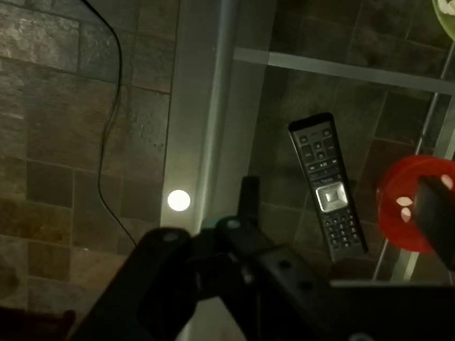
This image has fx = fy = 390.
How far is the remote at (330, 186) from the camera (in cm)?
45.2
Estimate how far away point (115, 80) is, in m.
1.202
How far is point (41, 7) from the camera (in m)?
1.122
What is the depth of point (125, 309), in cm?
8.6
